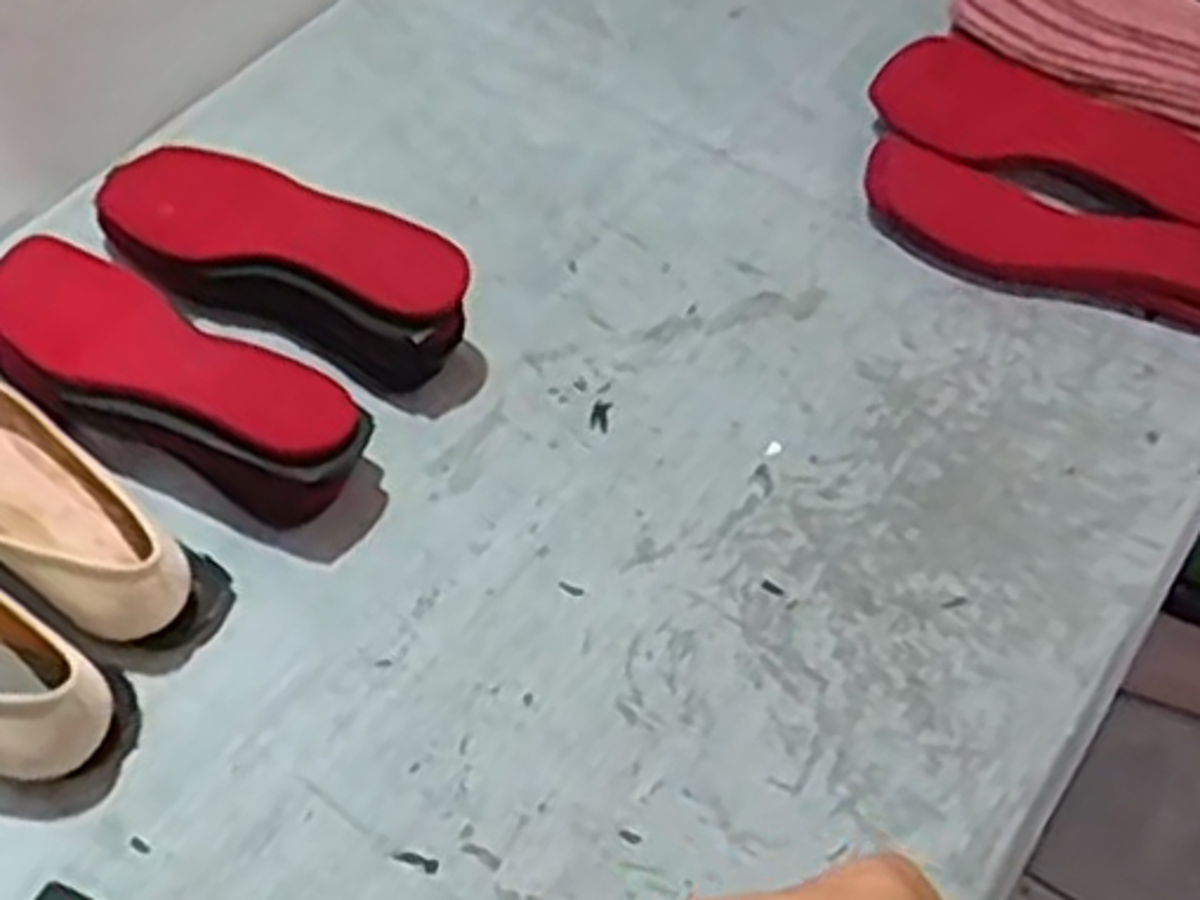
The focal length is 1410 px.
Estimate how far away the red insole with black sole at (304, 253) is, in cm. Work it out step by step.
Edges: (108, 173), (463, 336)
Real span ≈ 22.9 cm
Span in the image = √((463 − 108)² + (336 − 173)²) = 391 px
Distance = focal length × real span ÷ span in the image = 1410 × 22.9 ÷ 391 = 82.6 cm
